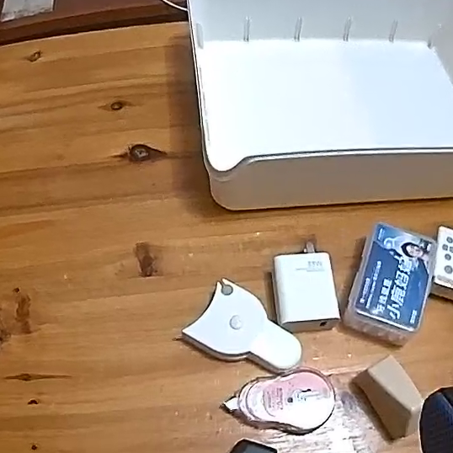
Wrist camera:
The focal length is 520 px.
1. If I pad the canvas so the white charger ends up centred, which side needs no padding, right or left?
left
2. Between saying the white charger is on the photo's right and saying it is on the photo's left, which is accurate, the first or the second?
the first
